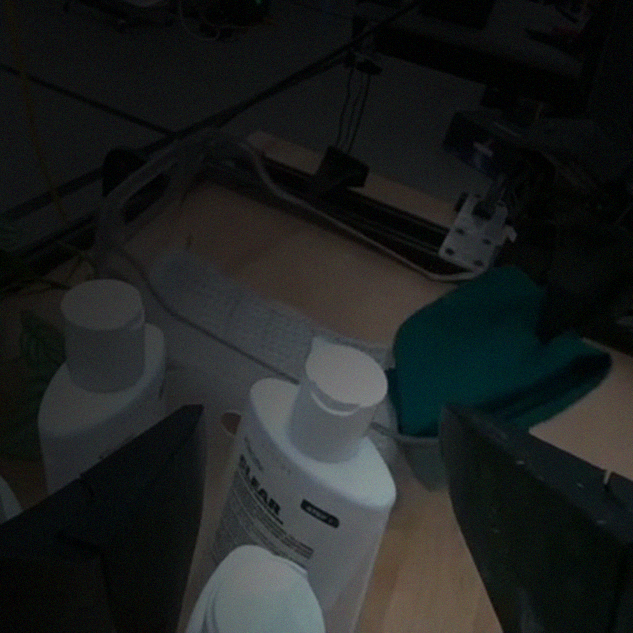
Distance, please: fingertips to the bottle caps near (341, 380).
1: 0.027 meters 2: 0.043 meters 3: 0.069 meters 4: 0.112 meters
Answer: 3
